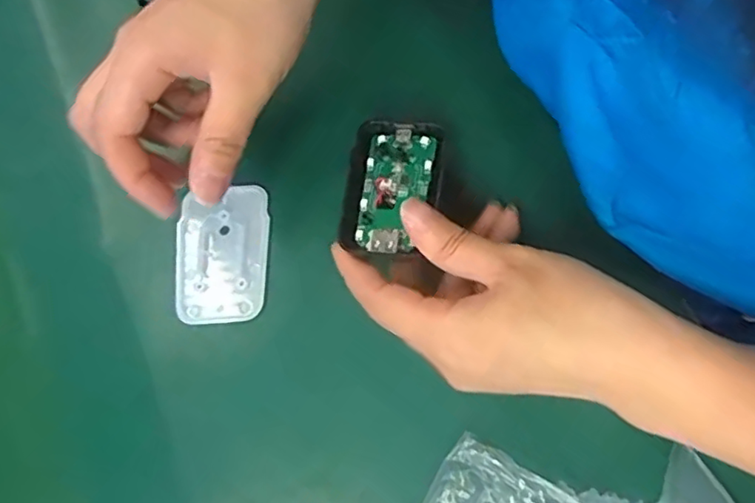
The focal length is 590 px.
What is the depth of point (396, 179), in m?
0.267
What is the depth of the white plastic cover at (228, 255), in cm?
29.6
